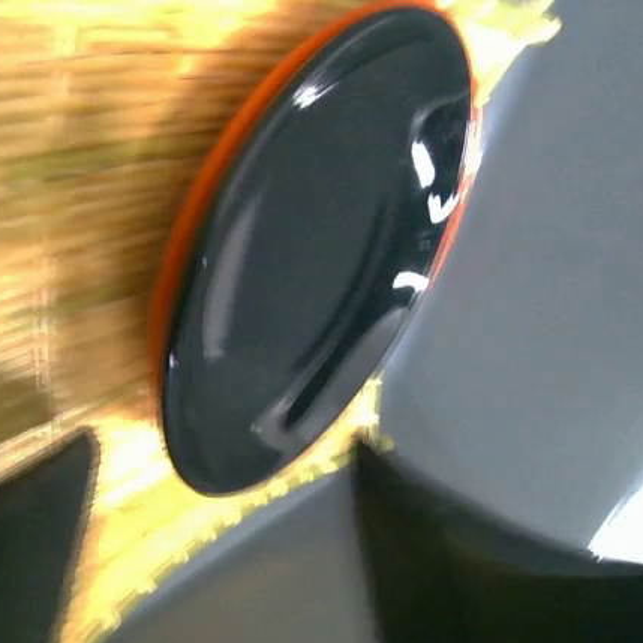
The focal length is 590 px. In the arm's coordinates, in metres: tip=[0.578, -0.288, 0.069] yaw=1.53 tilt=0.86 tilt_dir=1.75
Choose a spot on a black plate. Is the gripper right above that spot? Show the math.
Black plate: at (324, 224)
Where the gripper would land: (136, 374)
Offset right in the picture: about 0.050 m
Offset up in the picture: about 0.036 m
Picture right, in the arm's axes = (cos(yaw), sin(yaw)) = (cos(1.53), sin(1.53)) = (0.041, 0.999)
Picture up, in the arm's axes = (-sin(yaw), cos(yaw)) = (-0.999, 0.041)
Move = offset right * picture right + offset up * picture up = 0.050 * (0.041, 0.999) + 0.036 * (-0.999, 0.041) = (-0.034, 0.051) m
Target = tip + move = (0.578, -0.288) + (-0.034, 0.051) = (0.544, -0.237) m
Length of the move = sqrt((-0.034)^2 + 0.051^2) = 0.061 m
Lined up (within 0.02 m)? 0.061 >= 0.02, so no
